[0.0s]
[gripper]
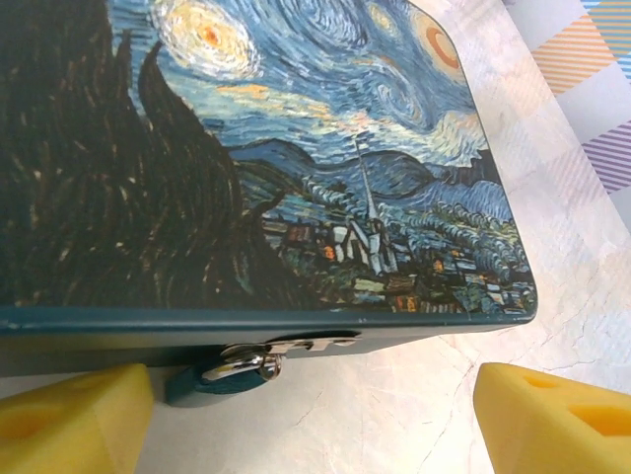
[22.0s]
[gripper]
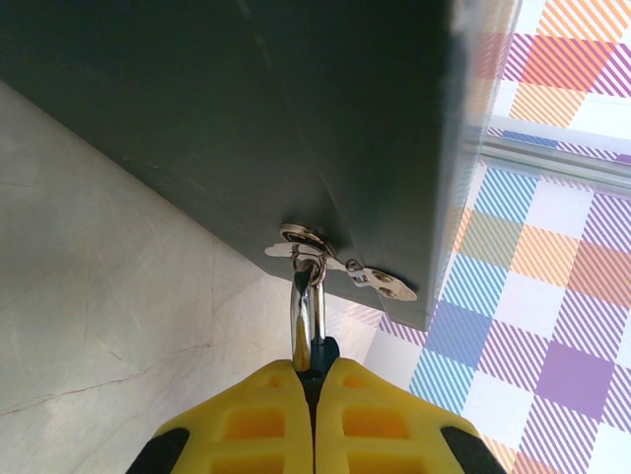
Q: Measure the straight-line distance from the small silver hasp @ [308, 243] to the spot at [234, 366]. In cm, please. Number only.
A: 13.0
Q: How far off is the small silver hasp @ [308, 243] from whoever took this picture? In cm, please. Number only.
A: 9.3
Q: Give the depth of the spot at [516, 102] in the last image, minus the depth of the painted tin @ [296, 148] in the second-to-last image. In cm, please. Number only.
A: 50.2
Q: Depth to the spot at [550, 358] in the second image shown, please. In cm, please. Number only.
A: 60.2
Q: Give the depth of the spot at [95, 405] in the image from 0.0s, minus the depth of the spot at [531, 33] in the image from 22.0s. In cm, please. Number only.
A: -39.7
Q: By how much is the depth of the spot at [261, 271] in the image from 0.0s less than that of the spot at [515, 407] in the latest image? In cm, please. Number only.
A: 52.6
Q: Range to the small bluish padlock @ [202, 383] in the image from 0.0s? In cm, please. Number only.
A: 10.6
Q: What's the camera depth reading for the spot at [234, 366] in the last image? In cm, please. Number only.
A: 19.8
